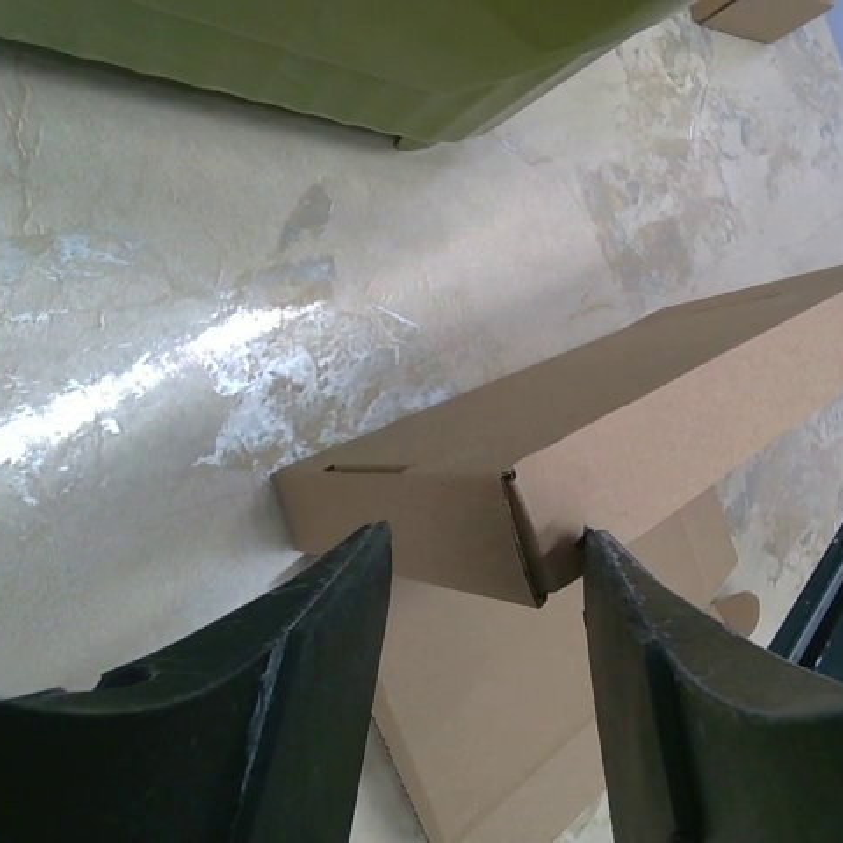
- jaw tips to the box located at (x=613, y=434) forward along the approach axis: 2.8 centimetres
- sideways alignment to the box located at (x=613, y=434): Right by 3.0 centimetres
